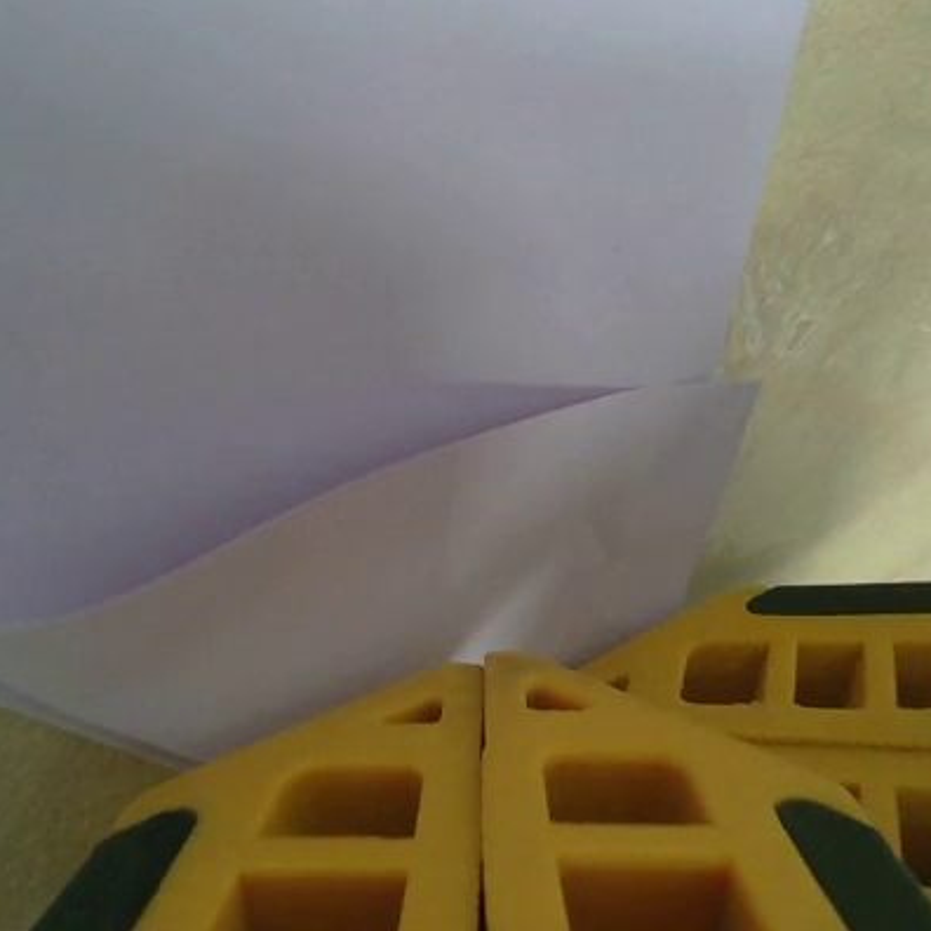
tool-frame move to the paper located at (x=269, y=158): 1.6 centimetres left, then 5.6 centimetres up, then 0.2 centimetres back
